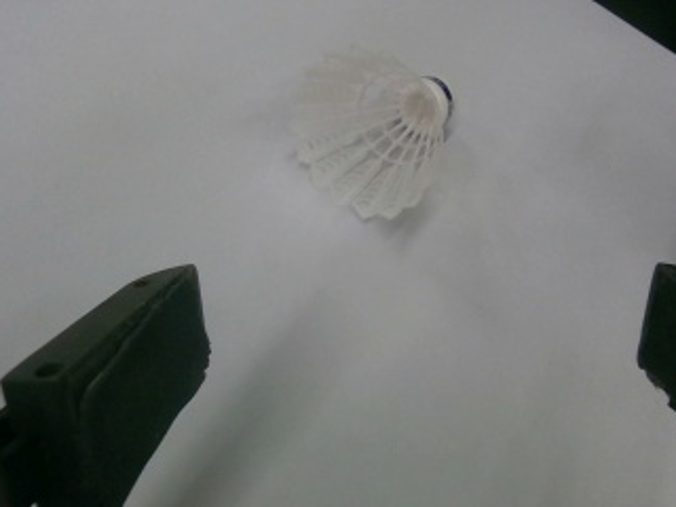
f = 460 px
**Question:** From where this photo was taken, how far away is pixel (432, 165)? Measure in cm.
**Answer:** 20.8

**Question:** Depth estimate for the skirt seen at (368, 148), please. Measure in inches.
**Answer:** 8.3

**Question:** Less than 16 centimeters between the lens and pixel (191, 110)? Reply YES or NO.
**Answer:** NO

